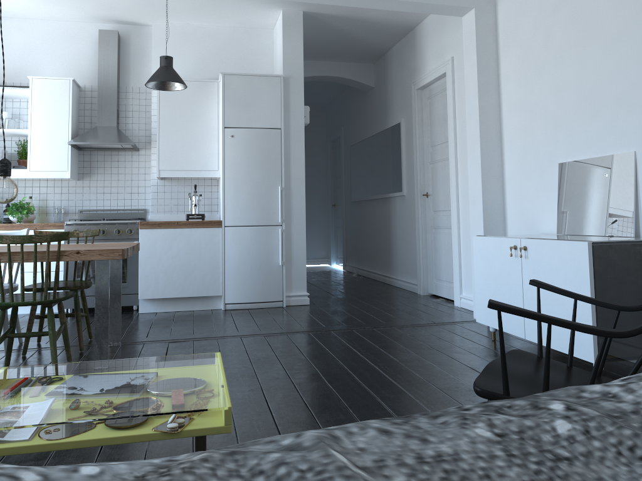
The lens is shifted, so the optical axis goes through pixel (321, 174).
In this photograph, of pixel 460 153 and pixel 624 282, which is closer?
pixel 460 153

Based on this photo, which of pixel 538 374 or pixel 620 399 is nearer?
pixel 620 399

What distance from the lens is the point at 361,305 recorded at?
5.55 metres

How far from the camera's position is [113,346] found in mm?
3829

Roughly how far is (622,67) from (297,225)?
11.0 feet

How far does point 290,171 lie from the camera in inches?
226

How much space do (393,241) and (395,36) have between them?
260 centimetres

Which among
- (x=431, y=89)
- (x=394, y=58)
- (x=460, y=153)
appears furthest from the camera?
(x=394, y=58)

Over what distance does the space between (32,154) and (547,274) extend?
16.1 feet

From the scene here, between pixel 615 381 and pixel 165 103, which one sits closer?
pixel 615 381

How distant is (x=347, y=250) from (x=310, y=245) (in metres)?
1.41

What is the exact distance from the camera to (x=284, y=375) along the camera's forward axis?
3094 millimetres

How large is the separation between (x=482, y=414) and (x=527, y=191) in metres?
4.37

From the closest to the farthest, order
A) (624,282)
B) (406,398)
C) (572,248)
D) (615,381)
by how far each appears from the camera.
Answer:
(615,381)
(406,398)
(572,248)
(624,282)

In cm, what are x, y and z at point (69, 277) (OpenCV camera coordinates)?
(-241, 99, 529)

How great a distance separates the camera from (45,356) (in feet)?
11.9

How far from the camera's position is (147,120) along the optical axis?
620 centimetres

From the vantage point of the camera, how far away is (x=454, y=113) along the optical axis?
18.0 feet

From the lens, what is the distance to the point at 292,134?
5778mm

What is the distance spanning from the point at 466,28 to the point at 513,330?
8.70 ft

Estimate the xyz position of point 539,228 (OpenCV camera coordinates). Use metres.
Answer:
(1.64, 0.41, 4.15)

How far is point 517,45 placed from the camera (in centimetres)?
443

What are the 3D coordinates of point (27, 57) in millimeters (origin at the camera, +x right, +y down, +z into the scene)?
(-3181, -1273, 5979)
